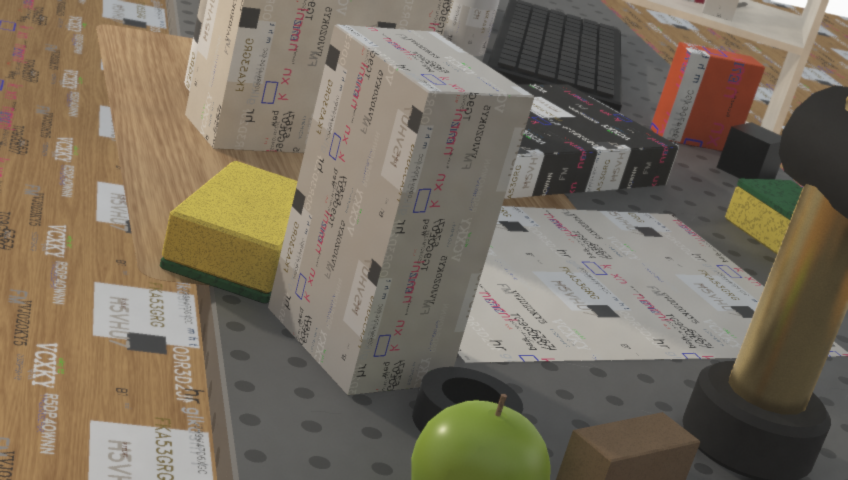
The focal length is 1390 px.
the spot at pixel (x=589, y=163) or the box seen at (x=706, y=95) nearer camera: the spot at pixel (x=589, y=163)
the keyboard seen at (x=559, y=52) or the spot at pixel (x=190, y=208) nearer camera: the spot at pixel (x=190, y=208)
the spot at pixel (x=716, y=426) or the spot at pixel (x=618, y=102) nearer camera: the spot at pixel (x=716, y=426)
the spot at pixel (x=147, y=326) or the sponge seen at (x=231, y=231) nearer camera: the sponge seen at (x=231, y=231)
